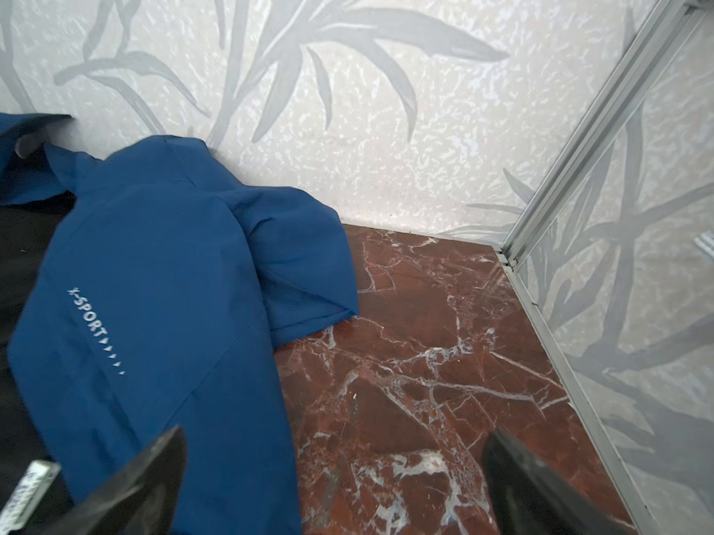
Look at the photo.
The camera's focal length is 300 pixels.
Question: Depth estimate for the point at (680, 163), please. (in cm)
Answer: About 35.9 centimeters.

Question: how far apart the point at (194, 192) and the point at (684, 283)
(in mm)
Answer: I'd say 529 millimeters.

